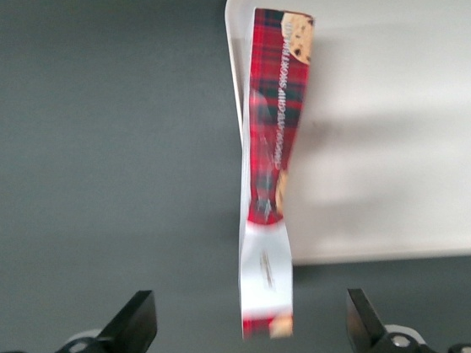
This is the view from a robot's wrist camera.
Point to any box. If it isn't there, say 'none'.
<270, 166>
